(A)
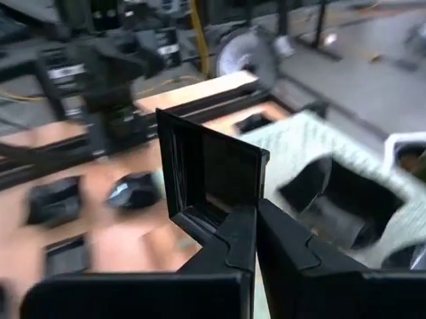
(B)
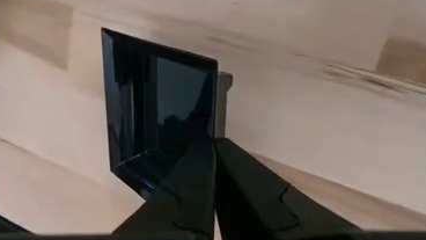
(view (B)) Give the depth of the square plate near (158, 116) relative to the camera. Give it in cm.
13.5 cm
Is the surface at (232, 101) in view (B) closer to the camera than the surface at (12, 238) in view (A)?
Yes
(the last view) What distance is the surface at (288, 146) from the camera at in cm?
14.7 cm
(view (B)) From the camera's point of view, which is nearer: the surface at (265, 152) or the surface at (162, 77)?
The surface at (162, 77)
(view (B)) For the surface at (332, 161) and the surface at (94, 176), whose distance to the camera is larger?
The surface at (94, 176)
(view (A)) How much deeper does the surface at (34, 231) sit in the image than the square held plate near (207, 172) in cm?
32.5 cm
